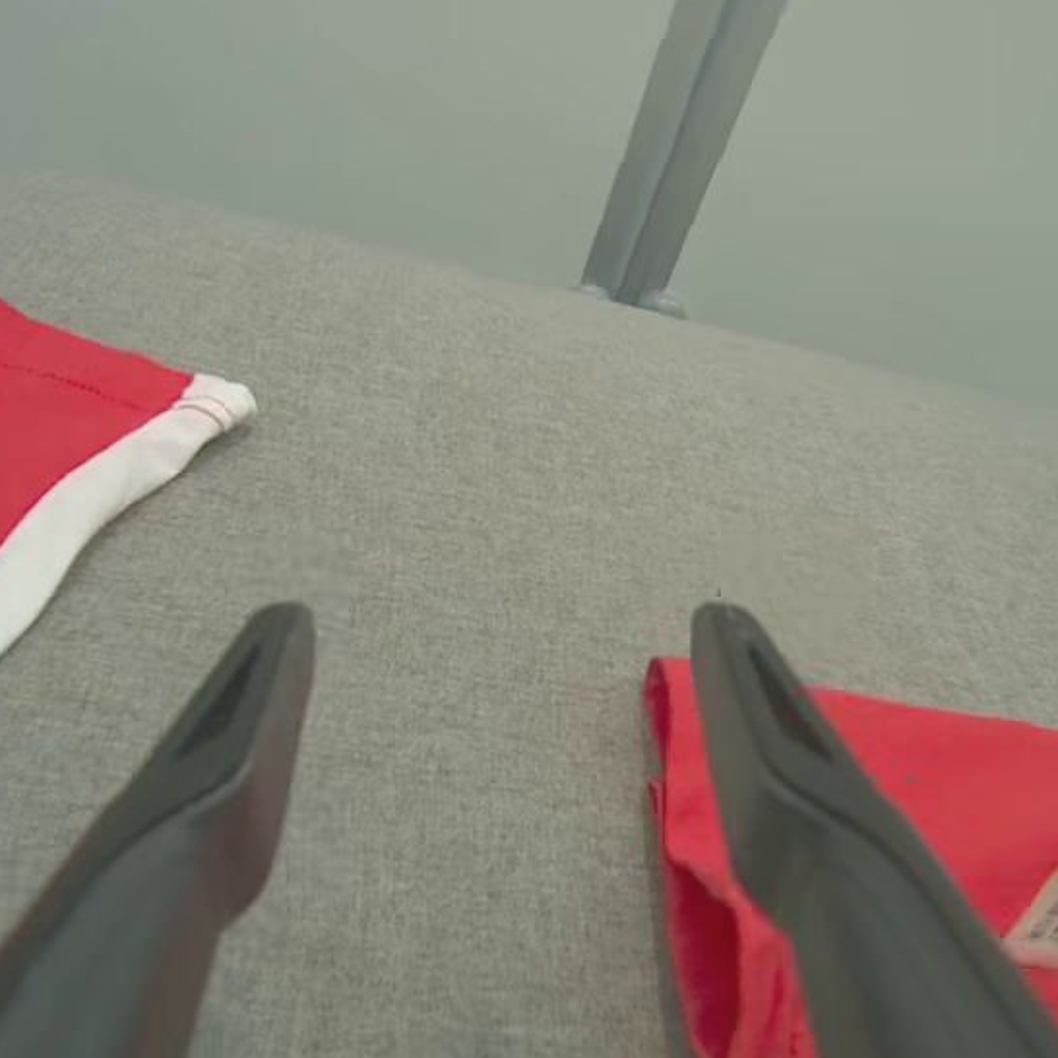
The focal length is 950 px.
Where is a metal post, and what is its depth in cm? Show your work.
Position in the image: (694, 107)
Opposite edges: (646, 83), (739, 116)
Size in pixels = √((739 − 646)² + (116 − 83)²) = 99 px
True size ≈ 7.0 cm
Depth = focal length × true size ÷ size in pixels = 950 × 7.0 ÷ 99 = 67.2 cm
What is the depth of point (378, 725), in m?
0.200
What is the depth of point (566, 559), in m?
0.252
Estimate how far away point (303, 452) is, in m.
0.259
